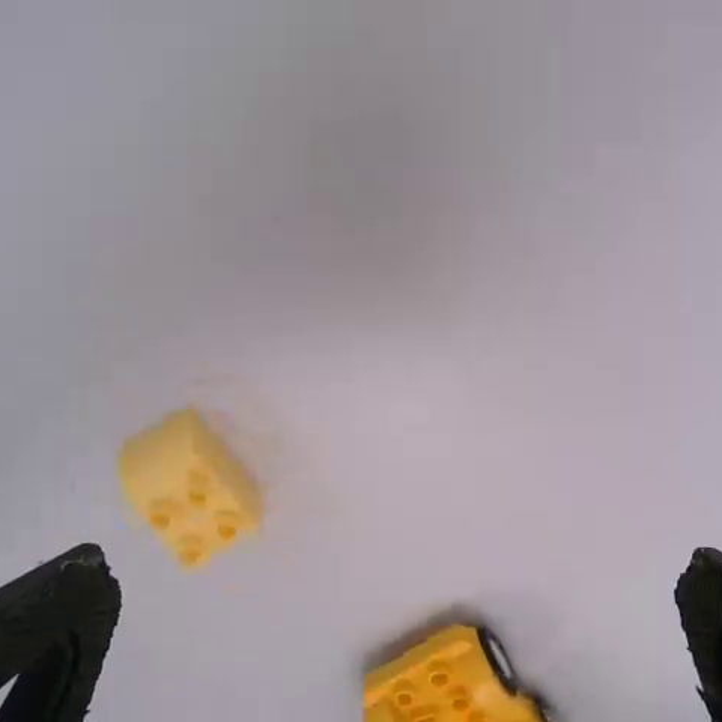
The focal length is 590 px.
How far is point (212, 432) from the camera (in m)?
0.21
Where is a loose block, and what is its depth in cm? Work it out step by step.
Location: (191, 486)
Opposite edges: (143, 430), (231, 543)
Size in pixels = √((231 - 143)² + (543 - 430)²) = 143 px
Actual size ≈ 4.9 cm
Depth = focal length · actual size / size in pixels = 590 · 4.9 / 143 = 20.2 cm
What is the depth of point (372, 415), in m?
0.22
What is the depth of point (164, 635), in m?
0.24
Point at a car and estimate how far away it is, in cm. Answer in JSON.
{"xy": [447, 685], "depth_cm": 22.6}
